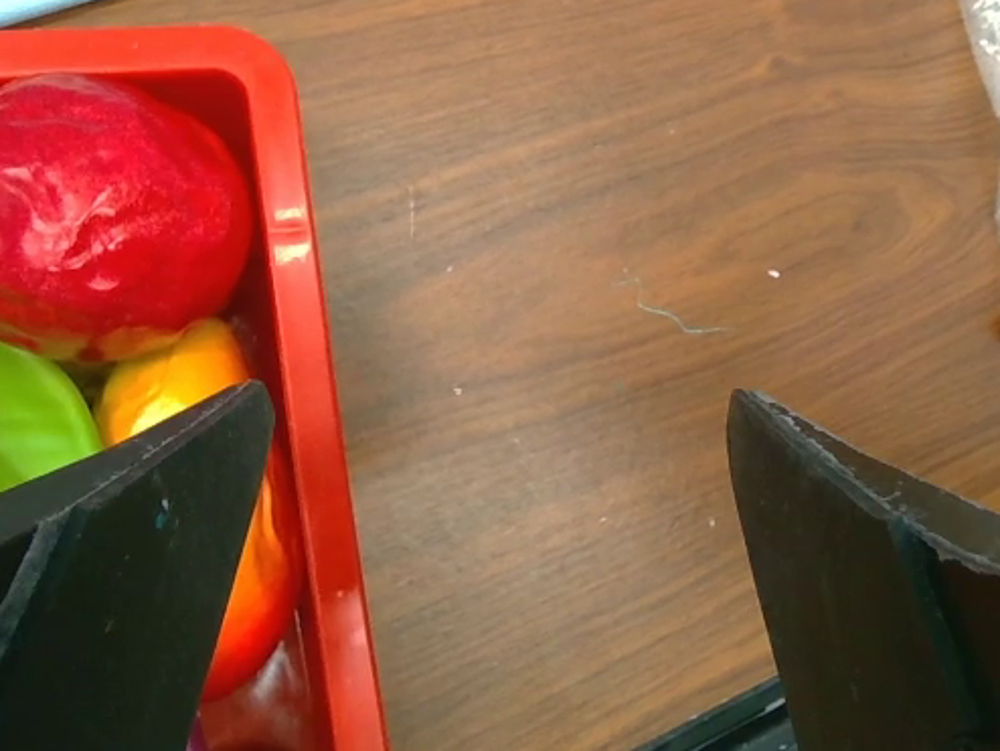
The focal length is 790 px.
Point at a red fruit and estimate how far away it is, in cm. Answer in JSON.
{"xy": [84, 213], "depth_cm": 17.9}
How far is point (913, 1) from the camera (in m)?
0.395
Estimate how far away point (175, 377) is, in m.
0.223
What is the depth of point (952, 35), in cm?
40.1
